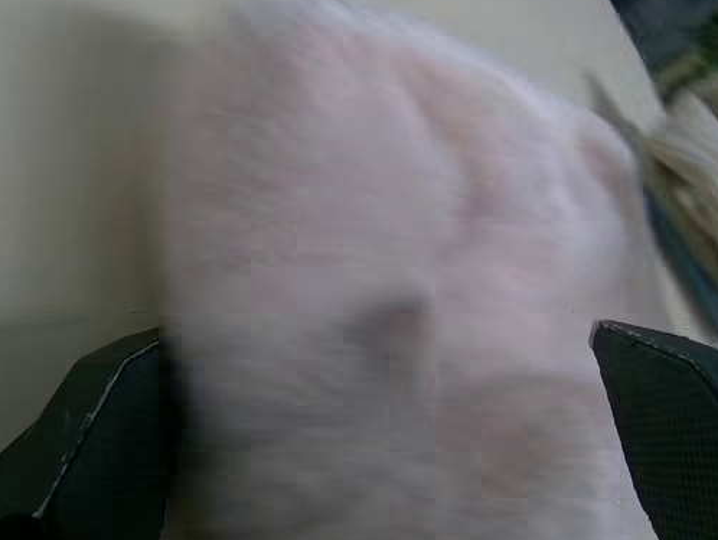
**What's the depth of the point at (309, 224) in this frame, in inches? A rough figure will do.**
3 inches

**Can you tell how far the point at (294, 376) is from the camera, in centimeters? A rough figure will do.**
8 centimeters

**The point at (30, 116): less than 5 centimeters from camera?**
no

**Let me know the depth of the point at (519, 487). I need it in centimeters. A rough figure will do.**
10 centimeters

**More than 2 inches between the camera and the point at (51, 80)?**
yes

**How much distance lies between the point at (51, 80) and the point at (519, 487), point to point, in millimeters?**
110 millimeters

